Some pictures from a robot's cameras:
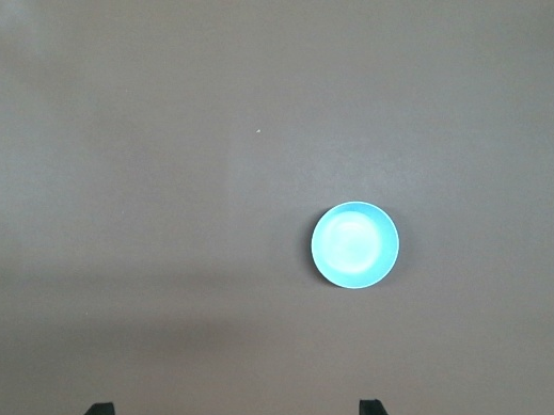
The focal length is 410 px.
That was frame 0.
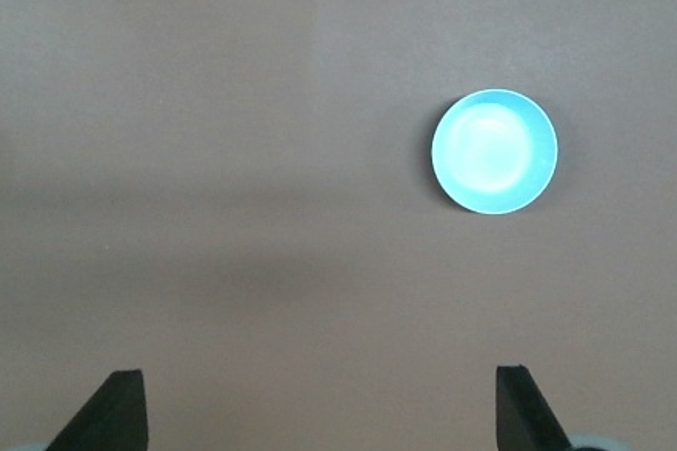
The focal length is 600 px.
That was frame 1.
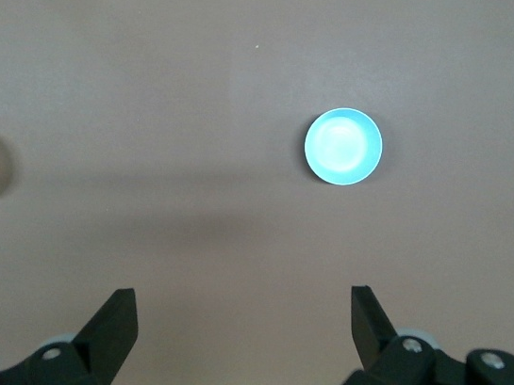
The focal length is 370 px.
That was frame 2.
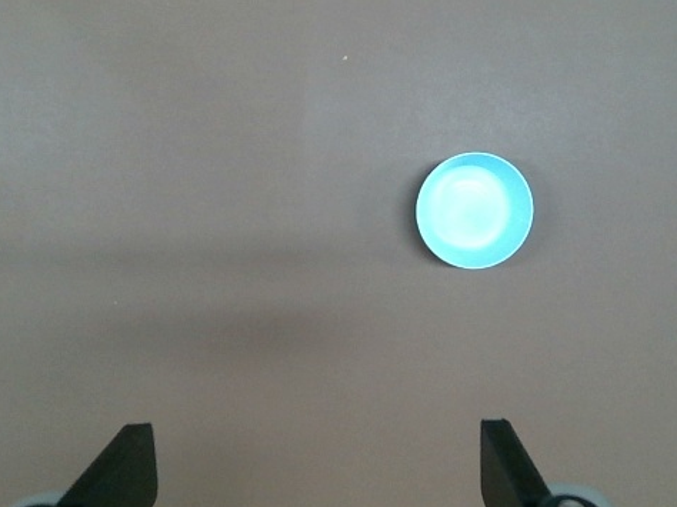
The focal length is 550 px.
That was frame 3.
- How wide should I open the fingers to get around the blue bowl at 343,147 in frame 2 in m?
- About 0.125 metres across.
